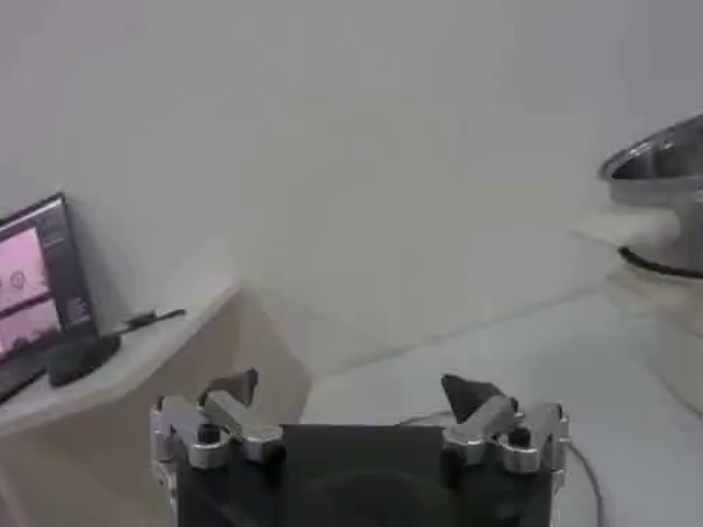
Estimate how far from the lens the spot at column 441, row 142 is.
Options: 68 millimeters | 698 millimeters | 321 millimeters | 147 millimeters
698 millimeters
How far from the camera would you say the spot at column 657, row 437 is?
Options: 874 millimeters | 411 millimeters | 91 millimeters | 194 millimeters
411 millimeters
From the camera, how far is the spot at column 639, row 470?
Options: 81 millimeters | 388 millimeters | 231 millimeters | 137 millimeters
388 millimeters
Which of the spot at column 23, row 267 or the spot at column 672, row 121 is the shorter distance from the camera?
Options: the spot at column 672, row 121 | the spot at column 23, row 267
the spot at column 672, row 121
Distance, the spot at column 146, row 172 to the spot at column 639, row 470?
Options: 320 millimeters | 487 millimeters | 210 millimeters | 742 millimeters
742 millimeters
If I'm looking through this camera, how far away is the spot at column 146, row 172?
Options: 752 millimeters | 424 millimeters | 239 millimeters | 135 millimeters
752 millimeters
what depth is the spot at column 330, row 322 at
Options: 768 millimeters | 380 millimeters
768 millimeters
